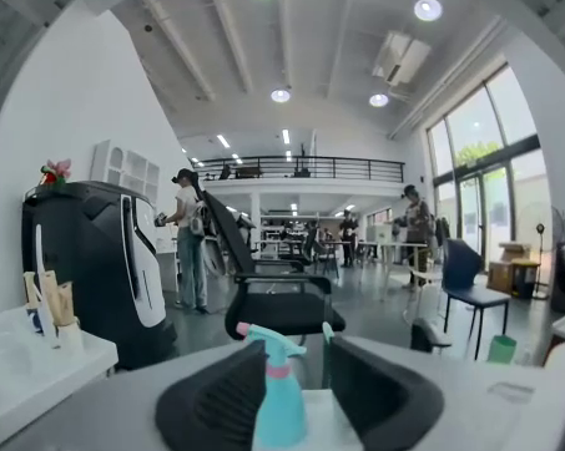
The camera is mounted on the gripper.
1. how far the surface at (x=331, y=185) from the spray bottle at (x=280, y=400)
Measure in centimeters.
about 560.9 cm
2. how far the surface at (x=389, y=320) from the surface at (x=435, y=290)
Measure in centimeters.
about 146.5 cm
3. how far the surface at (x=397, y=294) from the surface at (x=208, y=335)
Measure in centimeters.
about 237.6 cm
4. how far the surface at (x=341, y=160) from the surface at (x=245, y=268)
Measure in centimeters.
about 583.4 cm
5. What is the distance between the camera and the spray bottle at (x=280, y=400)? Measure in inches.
about 7.5 in
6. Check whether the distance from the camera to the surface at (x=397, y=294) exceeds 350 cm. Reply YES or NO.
NO
